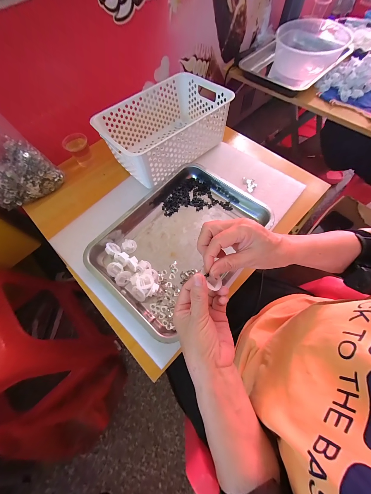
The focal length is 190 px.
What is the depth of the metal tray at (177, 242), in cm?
43.6
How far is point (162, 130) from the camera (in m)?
0.46
